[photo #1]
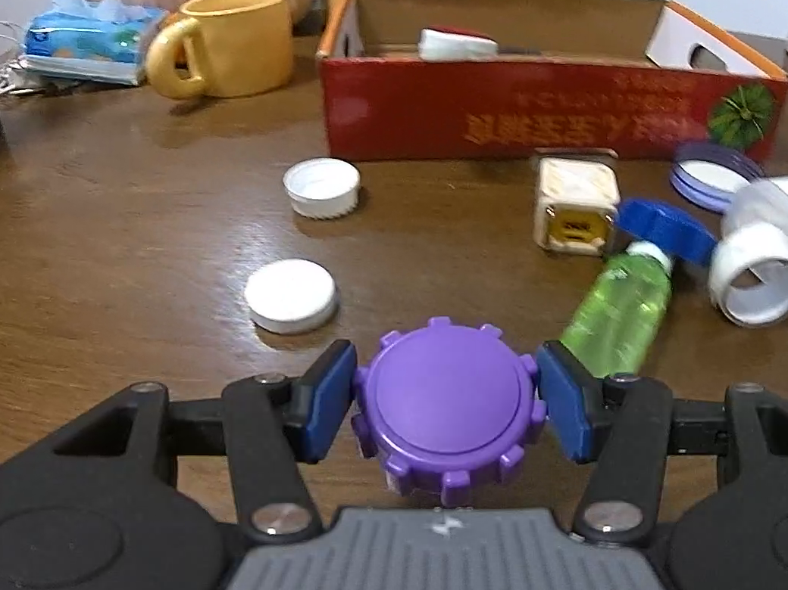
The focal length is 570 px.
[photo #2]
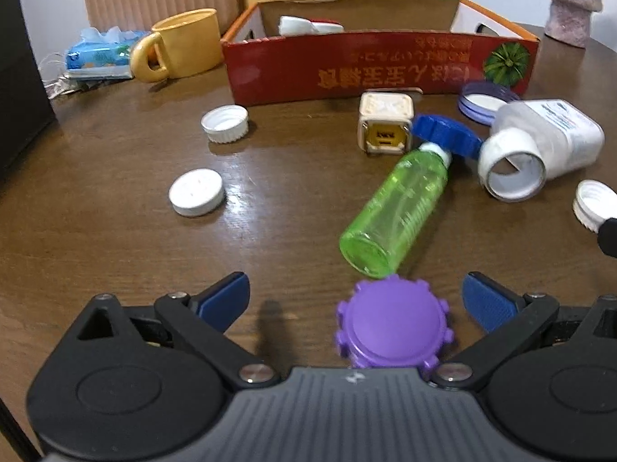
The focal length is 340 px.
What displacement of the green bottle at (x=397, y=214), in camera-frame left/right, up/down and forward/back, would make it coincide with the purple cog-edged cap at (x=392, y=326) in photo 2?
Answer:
Left: 0.01 meters, down: 0.04 meters and back: 0.05 meters.
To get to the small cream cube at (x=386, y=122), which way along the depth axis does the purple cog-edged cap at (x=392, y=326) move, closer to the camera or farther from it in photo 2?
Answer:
Farther.
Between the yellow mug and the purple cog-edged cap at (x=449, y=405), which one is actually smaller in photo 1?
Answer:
The purple cog-edged cap.
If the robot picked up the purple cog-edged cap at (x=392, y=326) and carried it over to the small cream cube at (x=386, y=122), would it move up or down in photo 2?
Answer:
Up.
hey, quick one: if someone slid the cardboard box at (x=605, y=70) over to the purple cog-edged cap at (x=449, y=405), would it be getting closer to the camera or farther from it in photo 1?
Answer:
Closer.
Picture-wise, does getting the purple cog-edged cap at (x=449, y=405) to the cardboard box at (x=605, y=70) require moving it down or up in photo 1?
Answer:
Up.
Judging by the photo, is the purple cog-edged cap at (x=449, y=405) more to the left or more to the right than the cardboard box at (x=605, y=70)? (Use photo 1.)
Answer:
Left.
